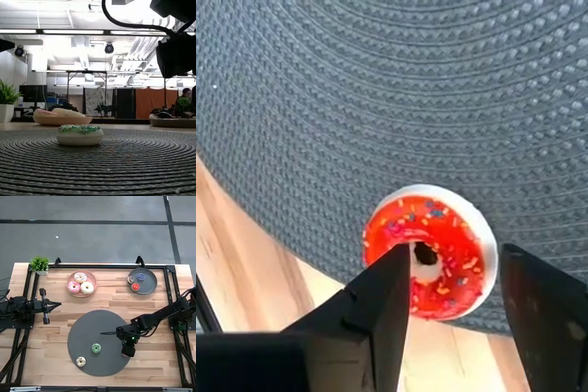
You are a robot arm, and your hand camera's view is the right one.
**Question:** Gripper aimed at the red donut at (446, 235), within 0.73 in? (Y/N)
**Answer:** Y

